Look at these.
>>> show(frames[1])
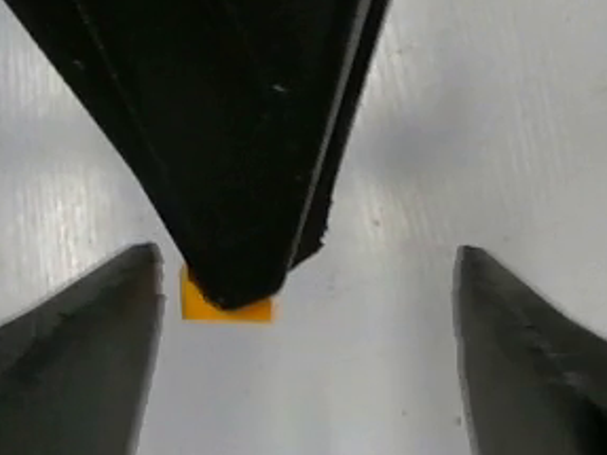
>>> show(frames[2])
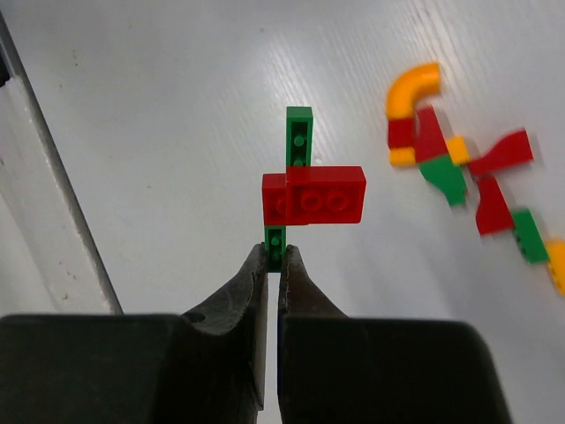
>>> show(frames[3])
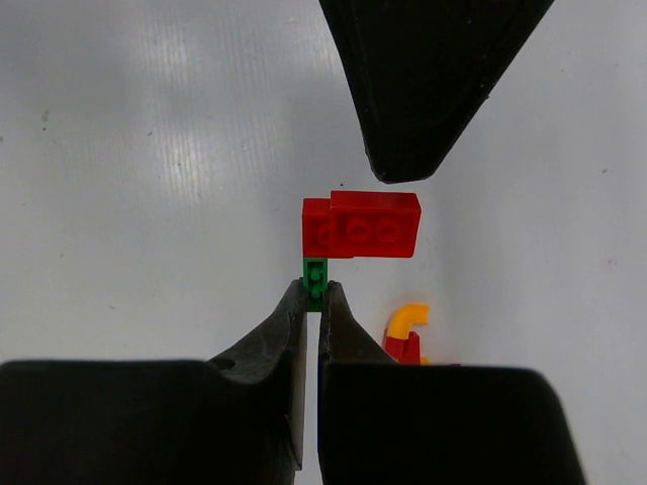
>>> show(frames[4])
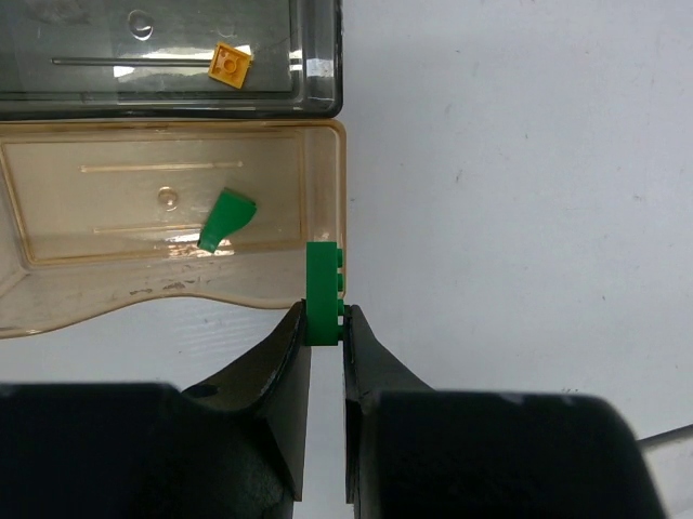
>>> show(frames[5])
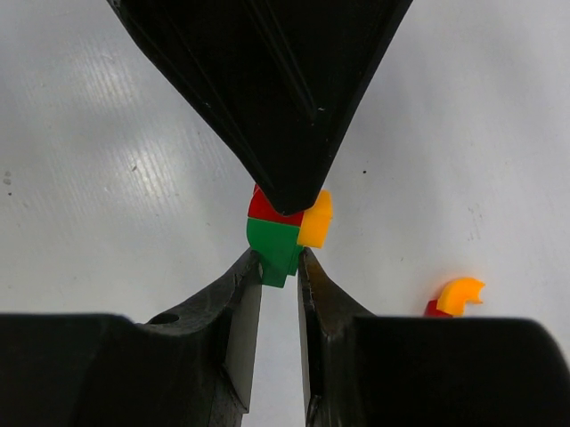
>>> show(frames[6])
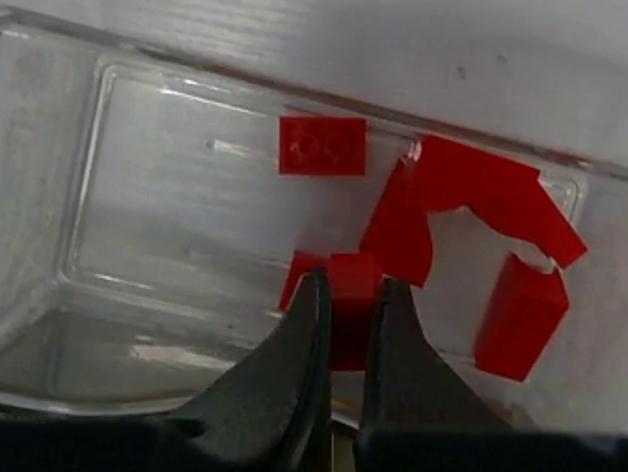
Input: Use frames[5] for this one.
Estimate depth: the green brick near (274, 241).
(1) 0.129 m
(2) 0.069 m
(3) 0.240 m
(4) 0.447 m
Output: 1
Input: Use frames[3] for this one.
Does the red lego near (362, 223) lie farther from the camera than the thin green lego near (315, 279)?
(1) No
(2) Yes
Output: 1
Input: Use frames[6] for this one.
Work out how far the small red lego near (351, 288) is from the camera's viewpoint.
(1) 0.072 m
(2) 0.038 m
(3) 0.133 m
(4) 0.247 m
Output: 3
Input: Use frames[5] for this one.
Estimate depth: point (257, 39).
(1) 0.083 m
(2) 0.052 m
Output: 1
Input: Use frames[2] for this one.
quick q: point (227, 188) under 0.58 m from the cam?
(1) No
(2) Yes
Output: 2
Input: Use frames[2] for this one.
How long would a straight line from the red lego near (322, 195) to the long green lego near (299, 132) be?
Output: 0.020 m
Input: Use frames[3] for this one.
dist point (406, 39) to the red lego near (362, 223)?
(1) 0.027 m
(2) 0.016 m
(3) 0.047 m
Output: 3
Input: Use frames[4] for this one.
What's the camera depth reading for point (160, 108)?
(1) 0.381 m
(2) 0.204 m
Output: 2
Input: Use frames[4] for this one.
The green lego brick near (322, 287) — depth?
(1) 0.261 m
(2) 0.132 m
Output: 2
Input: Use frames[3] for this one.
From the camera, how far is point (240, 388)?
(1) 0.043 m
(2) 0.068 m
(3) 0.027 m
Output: 1
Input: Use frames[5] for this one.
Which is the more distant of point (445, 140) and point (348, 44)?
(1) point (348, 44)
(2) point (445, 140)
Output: 2
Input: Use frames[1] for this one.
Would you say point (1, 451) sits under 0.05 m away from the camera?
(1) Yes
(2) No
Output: 2
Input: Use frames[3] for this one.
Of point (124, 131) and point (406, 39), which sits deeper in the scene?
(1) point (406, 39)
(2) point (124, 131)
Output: 2
